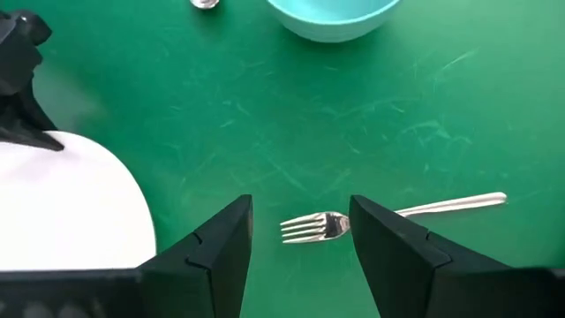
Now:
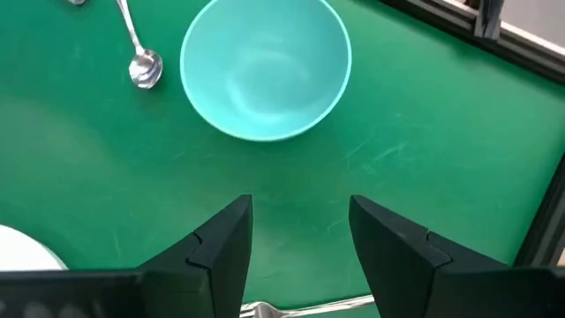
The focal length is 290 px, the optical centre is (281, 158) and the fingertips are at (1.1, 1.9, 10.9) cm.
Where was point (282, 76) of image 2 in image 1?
out of view
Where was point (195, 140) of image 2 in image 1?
[256, 57]
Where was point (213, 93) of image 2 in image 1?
out of view
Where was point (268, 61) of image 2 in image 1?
out of view
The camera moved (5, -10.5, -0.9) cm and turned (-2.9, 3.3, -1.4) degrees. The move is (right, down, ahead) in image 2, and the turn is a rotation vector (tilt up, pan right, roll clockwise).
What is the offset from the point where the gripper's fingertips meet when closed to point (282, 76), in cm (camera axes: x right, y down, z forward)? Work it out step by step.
Match in image 1: out of view, so can't triangulate
Estimated depth: about 29.9 cm
Right of the camera = (x - centre x) * depth / focal length = (282 - 281) * 29.9 / 290 = 0.1 cm
Down from the camera = (y - centre y) * depth / focal length = (76 - 158) * 29.9 / 290 = -8.5 cm
From the fingertips = (right, down, depth) - fingertips = (0.1, -8.5, 29.9) - (1.1, 1.9, 10.9) = (-1.0, -10.4, 19.0) cm
Between the fingers? no
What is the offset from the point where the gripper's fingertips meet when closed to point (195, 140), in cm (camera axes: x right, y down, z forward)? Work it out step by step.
Match in image 1: (256, 57)
Lens distortion: small
Corrected for the turn = (256, 57) rotated by (2.9, -3.3, 1.4) degrees = (241, 39)
Parallax in y = 39 - 140 = -101 px
Pixels from centre = 39 - 158 = -119 px
Depth = (focal length * move down - pixels from centre * move ahead) / parallax = (290 * (-10.5) - (-119) * (-0.9)) / (-101) = (-3045 - 107.1) / (-101) = -3152.1 / (-101) = 31.2 cm
Right of the camera = (x - centre x) * depth / focal length = (195 - 281) * 31.2 / 290 = -9.3 cm
Down from the camera = (y - centre y) * depth / focal length = (140 - 158) * 31.2 / 290 = -1.9 cm
From the fingertips = (right, down, depth) - fingertips = (-9.3, -1.9, 31.2) - (1.1, 1.9, 10.9) = (-10.4, -3.8, 20.3) cm
Between the fingers? no
